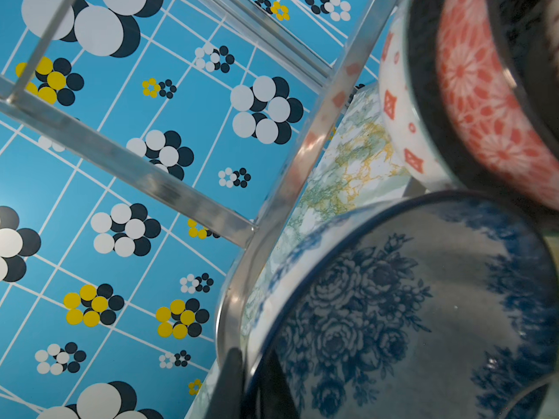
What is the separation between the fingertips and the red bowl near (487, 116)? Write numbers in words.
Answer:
Four inches.
